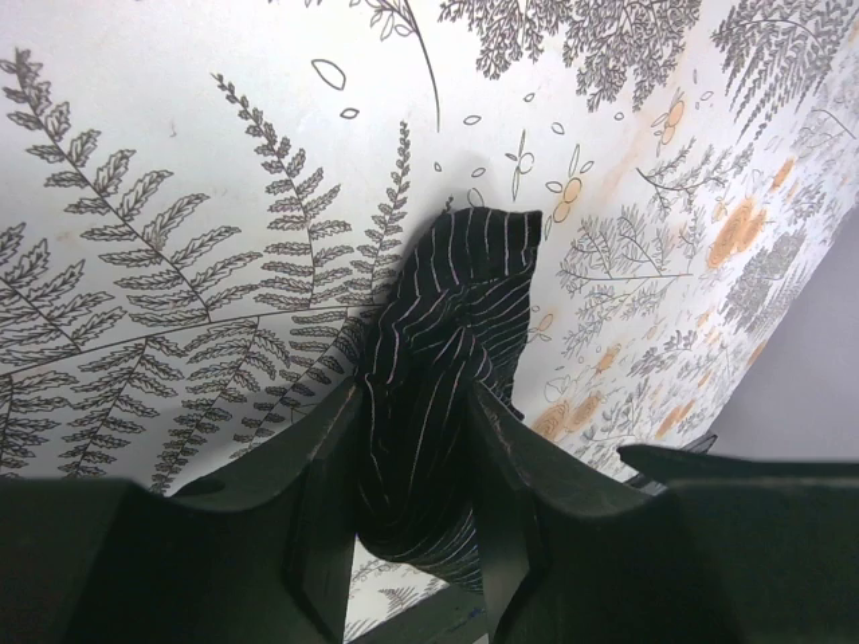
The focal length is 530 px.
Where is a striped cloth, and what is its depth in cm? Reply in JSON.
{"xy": [451, 329], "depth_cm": 14.7}
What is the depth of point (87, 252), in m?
0.091
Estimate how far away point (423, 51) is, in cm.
11.4
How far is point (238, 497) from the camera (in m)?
0.068
